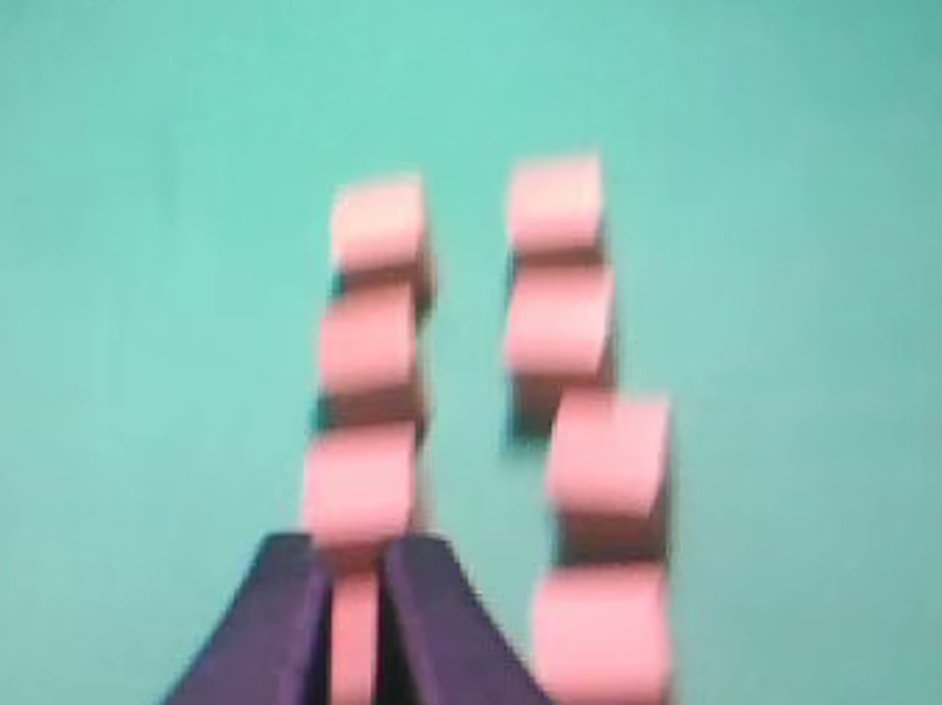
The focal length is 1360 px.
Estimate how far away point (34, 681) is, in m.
0.374
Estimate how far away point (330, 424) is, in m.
0.420
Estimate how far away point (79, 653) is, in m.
0.378
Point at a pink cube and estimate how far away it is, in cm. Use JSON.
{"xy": [611, 438], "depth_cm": 36.8}
